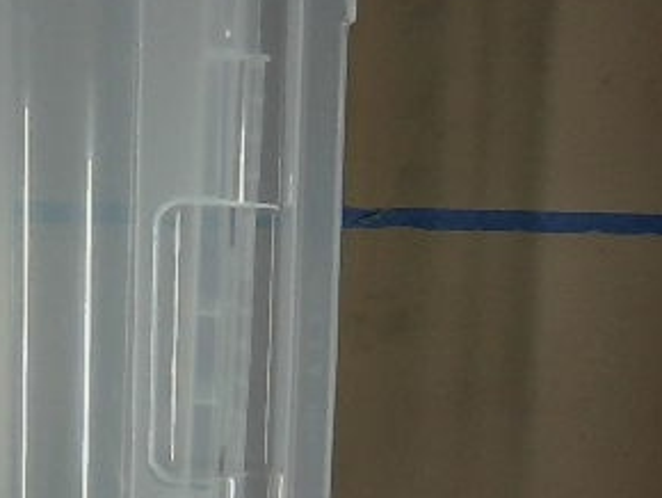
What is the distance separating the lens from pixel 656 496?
53.1 cm

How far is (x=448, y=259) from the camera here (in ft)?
1.649

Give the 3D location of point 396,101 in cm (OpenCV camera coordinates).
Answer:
(3.0, -6.8, 48.8)

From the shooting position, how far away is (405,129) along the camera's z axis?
49.0cm

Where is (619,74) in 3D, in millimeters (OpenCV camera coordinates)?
(132, -81, 494)

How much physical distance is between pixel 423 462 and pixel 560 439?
2.61 inches

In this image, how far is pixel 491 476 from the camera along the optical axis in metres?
0.523

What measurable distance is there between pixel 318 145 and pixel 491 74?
20.8 cm

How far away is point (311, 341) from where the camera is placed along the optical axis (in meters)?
0.313

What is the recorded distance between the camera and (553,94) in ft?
1.619

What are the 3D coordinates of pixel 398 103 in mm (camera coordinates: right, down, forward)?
(31, -67, 488)

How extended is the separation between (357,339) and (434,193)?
0.078 meters

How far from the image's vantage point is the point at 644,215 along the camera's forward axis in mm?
507

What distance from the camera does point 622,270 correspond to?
1.675 feet

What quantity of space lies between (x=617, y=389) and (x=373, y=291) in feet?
0.414

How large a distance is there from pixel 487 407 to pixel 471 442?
0.018 m

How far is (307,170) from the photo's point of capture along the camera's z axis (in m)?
0.304
